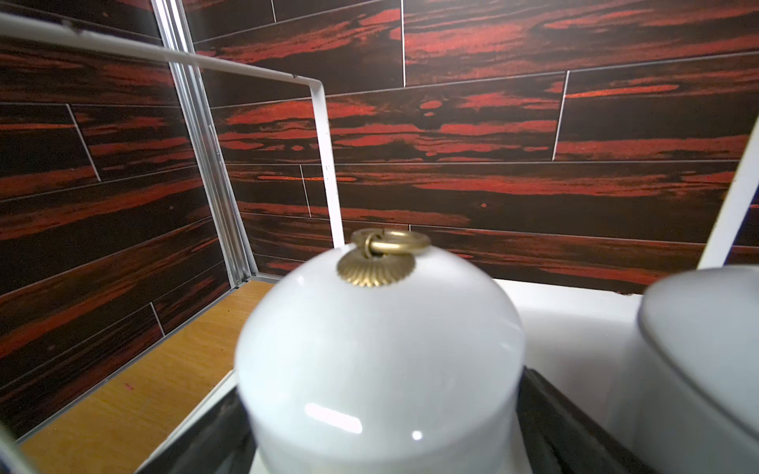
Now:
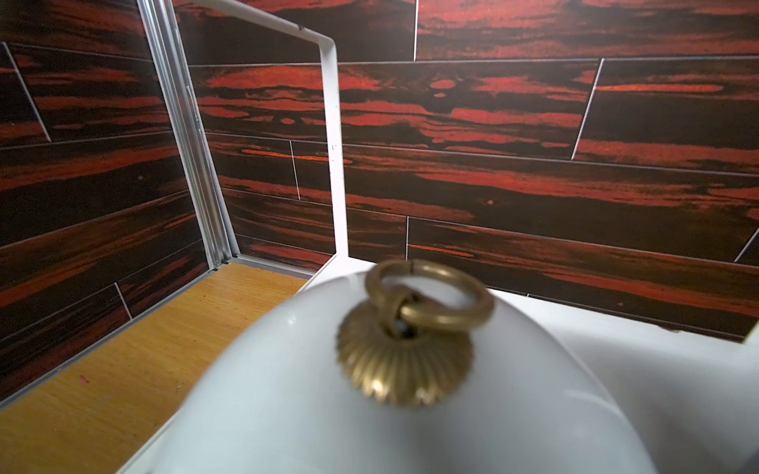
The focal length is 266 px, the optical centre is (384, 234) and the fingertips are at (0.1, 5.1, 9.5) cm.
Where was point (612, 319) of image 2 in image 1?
[577, 290]
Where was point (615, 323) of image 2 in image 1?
[579, 293]
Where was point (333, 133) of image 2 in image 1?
[325, 155]
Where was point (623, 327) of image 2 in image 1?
[585, 295]
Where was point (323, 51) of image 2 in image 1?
[314, 90]
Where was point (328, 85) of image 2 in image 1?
[319, 117]
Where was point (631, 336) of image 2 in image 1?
[589, 300]
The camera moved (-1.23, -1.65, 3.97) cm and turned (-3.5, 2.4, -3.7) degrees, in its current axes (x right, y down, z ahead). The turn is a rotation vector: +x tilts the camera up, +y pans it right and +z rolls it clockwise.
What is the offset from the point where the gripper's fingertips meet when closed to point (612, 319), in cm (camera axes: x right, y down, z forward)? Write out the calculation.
In image 1: (577, 290)
Lens distortion: small
Without the rotation = (577, 290) rotated by (3.5, -2.4, 3.7) degrees = (555, 283)
Parallax in x = 555 - 612 = -57 px
Pixels from centre = 555 - 384 = 171 px
Depth = (focal length * move right - pixels from centre * move ahead) / parallax = (266 * (-1.23) - 171 * 3.97) / (-57) = (-327.18 - 678.87) / (-57) = -1006.05 / (-57) = 17.6 cm
Right of the camera: about 15.1 cm
Down from the camera: about 5.3 cm
Offset = (right, down, depth) - fingertips = (15.1, 5.3, 17.6) - (0.1, 5.1, 9.5) = (15.0, 0.2, 8.1) cm
Between the fingers? no
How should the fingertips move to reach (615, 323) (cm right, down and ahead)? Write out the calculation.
In image 1: (579, 293)
Lens distortion: small
Without the rotation = (579, 293) rotated by (3.5, -2.4, 3.7) degrees = (557, 286)
Parallax in x = 557 - 615 = -58 px
Pixels from centre = 557 - 384 = 173 px
Depth = (focal length * move right - pixels from centre * move ahead) / parallax = (266 * (-1.23) - 173 * 3.97) / (-58) = (-327.18 - 686.81) / (-58) = -1013.99 / (-58) = 17.5 cm
Right of the camera: about 15.3 cm
Down from the camera: about 5.5 cm
Offset = (right, down, depth) - fingertips = (15.3, 5.5, 17.5) - (0.1, 5.1, 9.5) = (15.2, 0.4, 8.0) cm
Between the fingers? no
